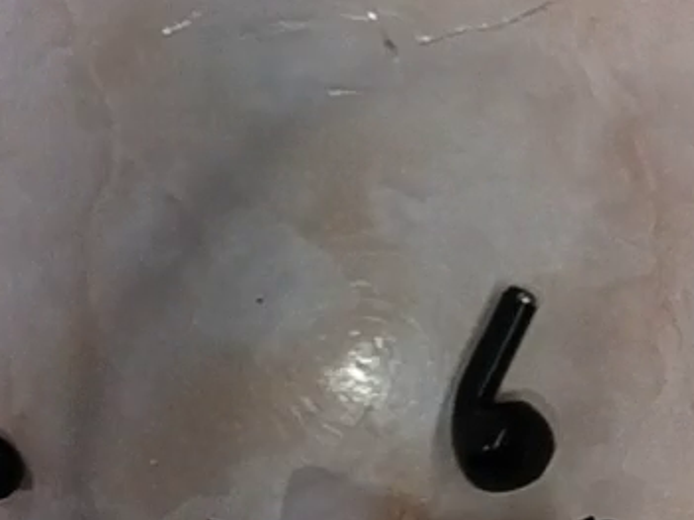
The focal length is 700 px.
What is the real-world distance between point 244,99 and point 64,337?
0.199 feet

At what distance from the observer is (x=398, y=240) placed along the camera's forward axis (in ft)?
0.395

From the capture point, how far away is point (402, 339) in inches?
4.69

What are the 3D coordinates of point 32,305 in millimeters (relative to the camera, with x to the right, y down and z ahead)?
(-67, 10, 138)

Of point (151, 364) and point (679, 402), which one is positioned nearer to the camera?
point (679, 402)

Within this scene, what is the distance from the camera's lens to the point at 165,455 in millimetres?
129

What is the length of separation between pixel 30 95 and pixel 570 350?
12.3cm

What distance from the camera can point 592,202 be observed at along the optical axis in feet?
0.370

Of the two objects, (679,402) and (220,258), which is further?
(220,258)

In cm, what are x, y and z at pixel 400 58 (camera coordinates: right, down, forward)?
(0.9, -3.6, 12.2)

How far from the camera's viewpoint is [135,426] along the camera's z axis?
131 mm

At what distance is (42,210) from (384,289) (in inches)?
2.96

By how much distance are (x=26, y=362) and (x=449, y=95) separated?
10.2 cm

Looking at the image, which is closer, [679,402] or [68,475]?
[679,402]

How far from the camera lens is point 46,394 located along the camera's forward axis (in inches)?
5.37

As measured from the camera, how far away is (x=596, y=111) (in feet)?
0.372

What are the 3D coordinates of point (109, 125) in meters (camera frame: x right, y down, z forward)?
(-0.049, -0.027, 0.136)

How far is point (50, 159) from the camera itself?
0.458 feet

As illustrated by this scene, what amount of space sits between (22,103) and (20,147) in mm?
10

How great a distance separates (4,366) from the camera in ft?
0.458

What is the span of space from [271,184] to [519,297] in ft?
0.159
